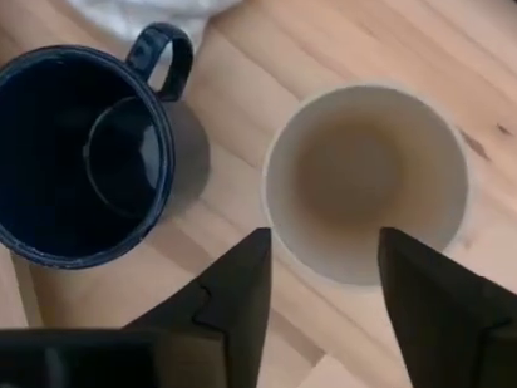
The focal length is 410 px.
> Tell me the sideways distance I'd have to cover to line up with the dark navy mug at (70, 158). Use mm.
Roughly 149 mm to the left.
